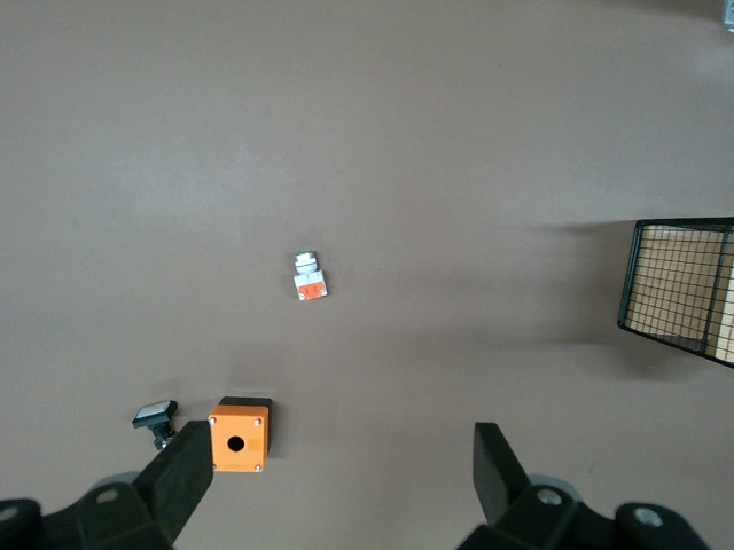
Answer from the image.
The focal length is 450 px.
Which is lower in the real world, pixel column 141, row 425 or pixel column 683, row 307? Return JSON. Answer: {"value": "pixel column 141, row 425"}
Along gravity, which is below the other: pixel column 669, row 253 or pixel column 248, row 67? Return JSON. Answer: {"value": "pixel column 248, row 67"}
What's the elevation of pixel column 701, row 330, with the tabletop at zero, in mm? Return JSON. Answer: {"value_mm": 140}
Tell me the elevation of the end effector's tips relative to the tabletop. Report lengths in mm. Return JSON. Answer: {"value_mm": 459}
